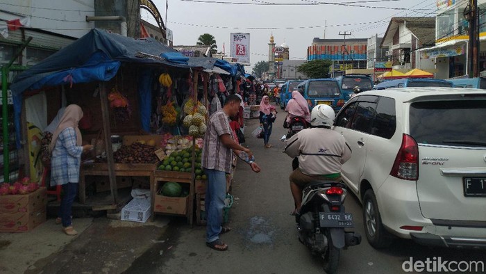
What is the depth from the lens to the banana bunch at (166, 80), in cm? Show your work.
Opposite edges: (166, 72), (166, 87)
Physical size parallel to the image plane ≈ 25.6 cm
Size in the image = 87 - 72 = 15 px
Focal length ≈ 380 px
Distance = focal length × physical size / size in the image = 380 × 25.6 / 15 = 648.5 cm
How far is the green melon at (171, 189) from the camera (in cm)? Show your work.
Opposite edges: (160, 189), (182, 189)
Physical size parallel to the image plane ≈ 30.1 cm
Size in the image = 182 - 160 = 22 px
Distance = focal length × physical size / size in the image = 380 × 30.1 / 22 = 519.9 cm
